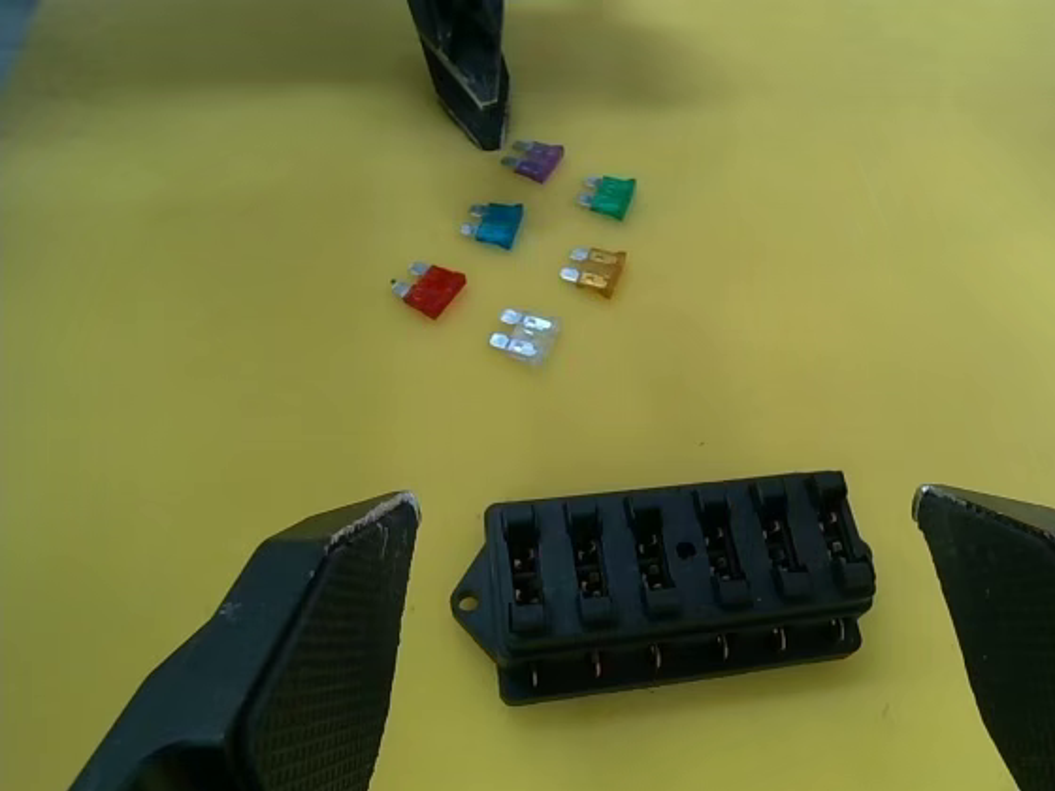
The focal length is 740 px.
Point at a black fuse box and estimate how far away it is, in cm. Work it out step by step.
Pixel: (609, 592)
Opposite edges: (453, 610), (871, 558)
Span in the image = sqrt((871 - 453)**2 + (610 - 558)**2) = 421 px
Physical span ~ 10.2 cm
Depth = focal length * physical span / span in the image = 740 * 10.2 / 421 = 17.9 cm
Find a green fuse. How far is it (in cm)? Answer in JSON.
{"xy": [609, 196], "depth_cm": 25.5}
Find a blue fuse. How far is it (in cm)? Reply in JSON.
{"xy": [496, 221], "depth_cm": 24.5}
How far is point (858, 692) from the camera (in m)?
0.18
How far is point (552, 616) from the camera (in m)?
0.16
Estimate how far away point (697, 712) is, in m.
0.18
